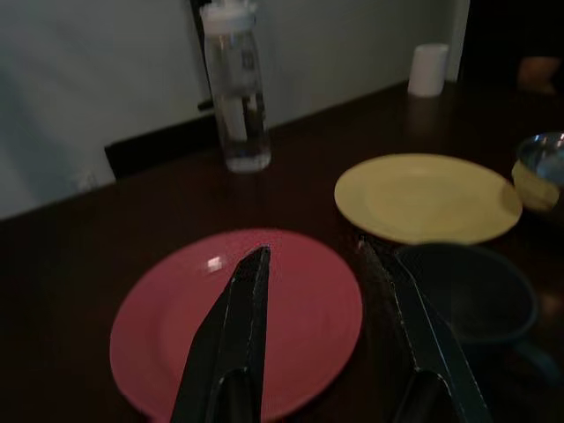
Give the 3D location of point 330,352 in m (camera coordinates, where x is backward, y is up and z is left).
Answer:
(-0.255, -0.101, -0.030)

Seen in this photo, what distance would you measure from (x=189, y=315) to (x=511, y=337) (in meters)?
0.236

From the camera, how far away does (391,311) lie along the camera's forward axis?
78 mm

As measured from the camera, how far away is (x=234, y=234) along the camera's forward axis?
379mm

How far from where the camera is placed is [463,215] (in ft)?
1.301

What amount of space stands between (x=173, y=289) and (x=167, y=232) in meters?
0.112

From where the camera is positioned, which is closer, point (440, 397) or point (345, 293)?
point (440, 397)

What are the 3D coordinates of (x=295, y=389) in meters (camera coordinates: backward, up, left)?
(-0.233, -0.117, -0.005)

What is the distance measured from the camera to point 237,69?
462 mm

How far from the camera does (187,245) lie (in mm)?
398

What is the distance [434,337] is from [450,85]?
2.974ft

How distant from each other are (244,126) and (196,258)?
0.223 m

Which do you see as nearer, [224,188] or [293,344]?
[293,344]

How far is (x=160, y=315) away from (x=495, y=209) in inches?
14.18

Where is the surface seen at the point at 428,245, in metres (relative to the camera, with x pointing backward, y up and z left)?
(-0.270, -0.026, -0.107)

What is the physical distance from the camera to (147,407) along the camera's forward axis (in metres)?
0.224

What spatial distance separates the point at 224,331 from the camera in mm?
72

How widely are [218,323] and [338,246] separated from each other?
1.005 feet

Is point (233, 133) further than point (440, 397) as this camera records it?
Yes

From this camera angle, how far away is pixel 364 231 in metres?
0.390

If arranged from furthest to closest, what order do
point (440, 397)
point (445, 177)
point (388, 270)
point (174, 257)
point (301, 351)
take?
1. point (445, 177)
2. point (174, 257)
3. point (301, 351)
4. point (388, 270)
5. point (440, 397)

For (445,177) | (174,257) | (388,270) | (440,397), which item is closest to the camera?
(440,397)

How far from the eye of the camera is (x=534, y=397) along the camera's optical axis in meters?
0.223
